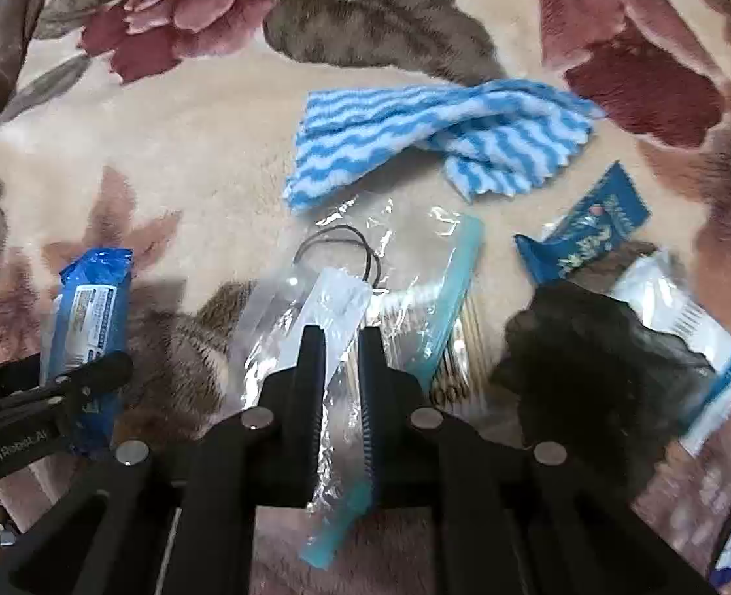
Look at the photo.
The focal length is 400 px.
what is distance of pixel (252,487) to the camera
approx. 2.7 in
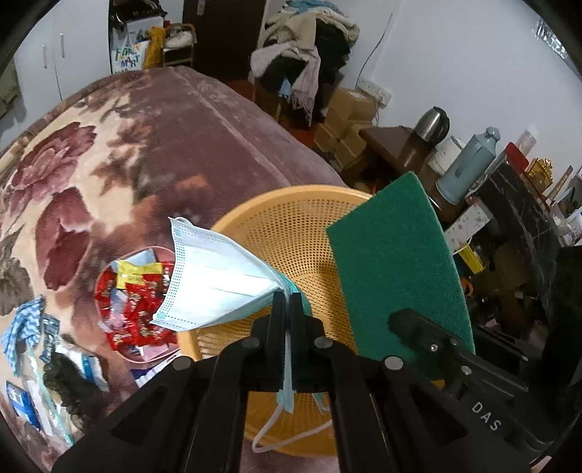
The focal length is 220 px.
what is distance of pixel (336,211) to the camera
approx. 10.8 in
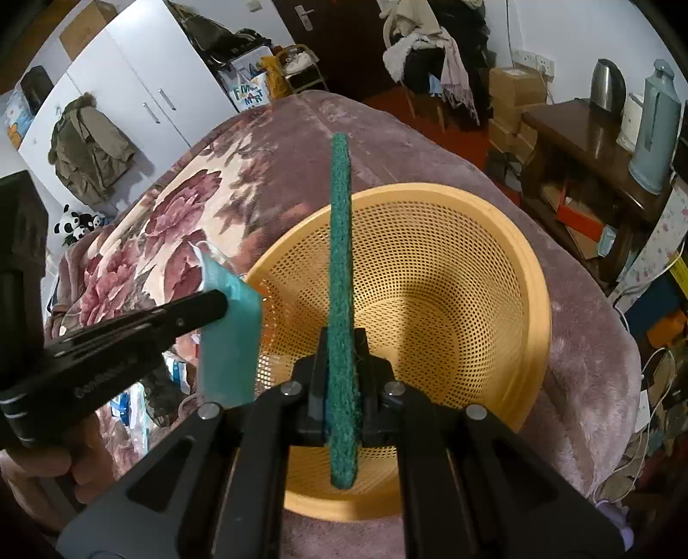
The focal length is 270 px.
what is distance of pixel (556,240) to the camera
approx. 28.7 in
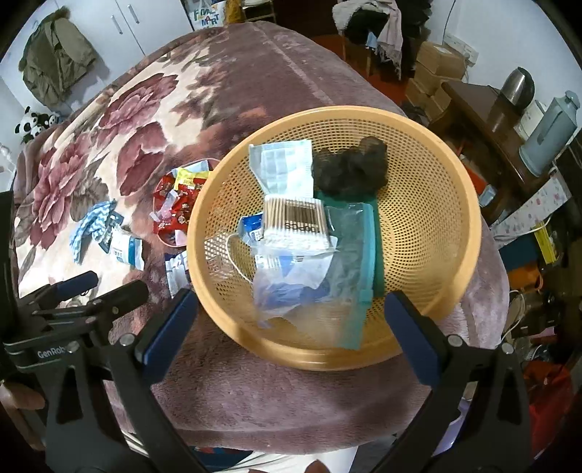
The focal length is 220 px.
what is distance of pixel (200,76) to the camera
approx. 20.6 in
